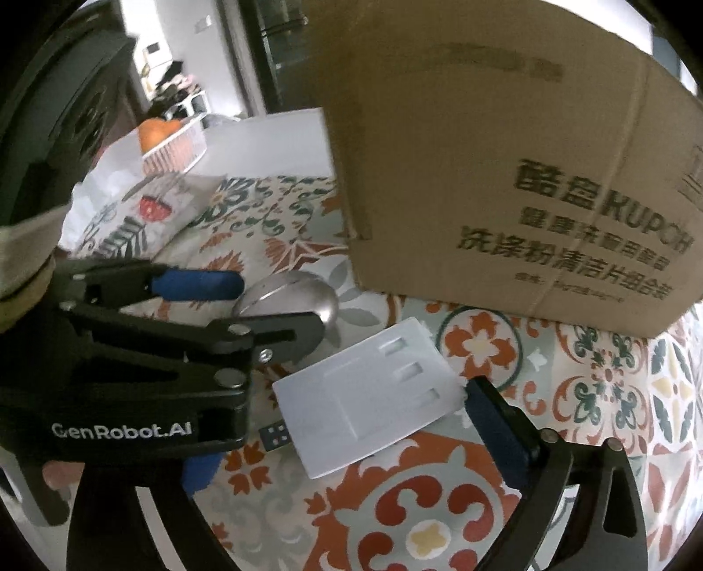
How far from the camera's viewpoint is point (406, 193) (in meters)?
0.09

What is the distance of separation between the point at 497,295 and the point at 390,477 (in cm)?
10.2

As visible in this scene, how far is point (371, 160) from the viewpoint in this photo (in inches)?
3.33

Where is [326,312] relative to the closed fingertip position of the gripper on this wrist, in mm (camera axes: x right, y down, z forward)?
(-15, -32, -4)

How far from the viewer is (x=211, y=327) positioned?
73 mm

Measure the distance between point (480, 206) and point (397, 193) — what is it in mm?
31

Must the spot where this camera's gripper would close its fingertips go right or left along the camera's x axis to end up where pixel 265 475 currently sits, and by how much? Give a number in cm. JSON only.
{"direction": "left", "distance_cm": 4.4}

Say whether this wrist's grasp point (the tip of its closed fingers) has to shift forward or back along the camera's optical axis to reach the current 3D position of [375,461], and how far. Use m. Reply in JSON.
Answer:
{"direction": "back", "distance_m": 0.023}

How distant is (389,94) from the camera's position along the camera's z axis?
6.2cm

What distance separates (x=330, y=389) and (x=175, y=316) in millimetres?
139

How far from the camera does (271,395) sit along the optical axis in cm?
13.0

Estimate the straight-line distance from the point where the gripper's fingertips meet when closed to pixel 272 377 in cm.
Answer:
4.6

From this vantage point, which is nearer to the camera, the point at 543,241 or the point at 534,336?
the point at 543,241

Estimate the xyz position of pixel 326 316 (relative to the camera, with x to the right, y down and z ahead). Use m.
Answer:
(-0.014, 0.006, 0.124)

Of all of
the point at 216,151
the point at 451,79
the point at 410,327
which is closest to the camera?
the point at 451,79

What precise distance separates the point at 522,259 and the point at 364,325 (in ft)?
0.29

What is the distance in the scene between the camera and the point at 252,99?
118.7 cm

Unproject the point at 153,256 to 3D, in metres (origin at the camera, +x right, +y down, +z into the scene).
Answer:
(-0.198, -0.045, 0.208)

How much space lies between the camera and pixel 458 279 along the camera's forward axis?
125mm

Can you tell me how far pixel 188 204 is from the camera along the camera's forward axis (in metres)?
0.22

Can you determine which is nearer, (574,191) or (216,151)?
(574,191)

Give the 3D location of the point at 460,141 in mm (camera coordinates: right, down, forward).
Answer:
(32, -50, 68)

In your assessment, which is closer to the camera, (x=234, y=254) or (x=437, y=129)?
(x=437, y=129)

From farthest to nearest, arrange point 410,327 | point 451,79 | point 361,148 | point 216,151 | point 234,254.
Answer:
1. point 216,151
2. point 234,254
3. point 410,327
4. point 361,148
5. point 451,79

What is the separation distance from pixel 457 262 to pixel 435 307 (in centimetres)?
3.8

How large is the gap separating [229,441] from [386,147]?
0.10m

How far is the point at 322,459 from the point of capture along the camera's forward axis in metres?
0.10
